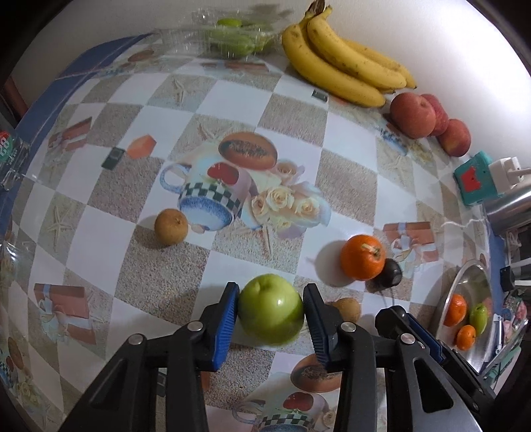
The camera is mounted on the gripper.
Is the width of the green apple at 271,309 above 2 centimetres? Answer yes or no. yes
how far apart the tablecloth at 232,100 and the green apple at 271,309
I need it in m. 0.198 metres
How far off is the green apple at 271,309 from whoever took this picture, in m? 0.096 metres
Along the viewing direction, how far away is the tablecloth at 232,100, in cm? 17.7 centimetres
